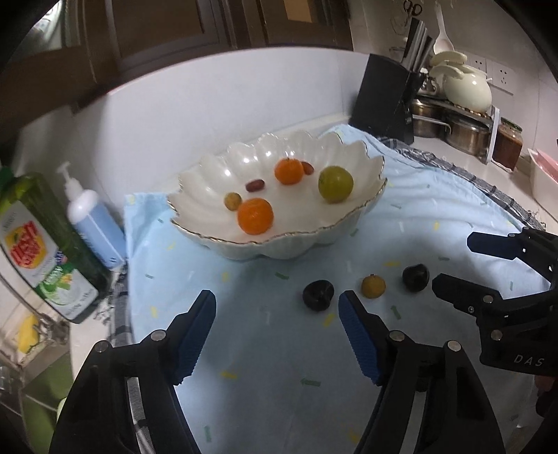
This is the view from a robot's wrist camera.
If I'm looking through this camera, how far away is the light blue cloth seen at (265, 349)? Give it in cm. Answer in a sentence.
Seen from the camera, the light blue cloth seen at (265, 349) lies at a depth of 16.5 cm.
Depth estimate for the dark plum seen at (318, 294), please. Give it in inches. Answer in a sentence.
The dark plum seen at (318, 294) has a depth from the camera of 7.0 in.
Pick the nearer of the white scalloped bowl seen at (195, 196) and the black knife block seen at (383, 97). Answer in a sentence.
In the comparison between the white scalloped bowl seen at (195, 196) and the black knife block seen at (383, 97), the closer to the camera is the white scalloped bowl.
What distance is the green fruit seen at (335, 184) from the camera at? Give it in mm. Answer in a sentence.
The estimated depth of the green fruit seen at (335, 184) from the camera is 258 mm.
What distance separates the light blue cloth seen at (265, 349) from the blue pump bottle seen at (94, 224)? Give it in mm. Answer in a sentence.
The distance of the light blue cloth seen at (265, 349) from the blue pump bottle seen at (94, 224) is about 264 mm.
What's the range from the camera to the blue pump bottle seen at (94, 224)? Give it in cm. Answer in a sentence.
Measured from the camera, the blue pump bottle seen at (94, 224) is 21.0 cm away.
